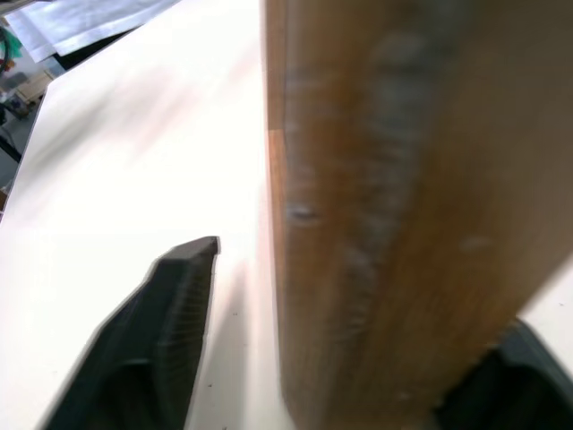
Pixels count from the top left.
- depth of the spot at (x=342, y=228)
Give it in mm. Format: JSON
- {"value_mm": 74}
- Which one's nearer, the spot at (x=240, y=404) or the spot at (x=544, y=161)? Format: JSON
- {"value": "spot at (x=544, y=161)"}
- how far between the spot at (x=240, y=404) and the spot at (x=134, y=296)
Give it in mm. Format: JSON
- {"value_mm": 44}
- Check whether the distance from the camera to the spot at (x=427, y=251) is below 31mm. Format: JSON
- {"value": false}
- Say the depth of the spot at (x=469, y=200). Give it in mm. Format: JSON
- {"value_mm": 67}
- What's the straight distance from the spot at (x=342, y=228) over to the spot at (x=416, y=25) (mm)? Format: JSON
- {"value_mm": 48}
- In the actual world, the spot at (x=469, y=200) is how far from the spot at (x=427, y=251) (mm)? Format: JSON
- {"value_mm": 13}
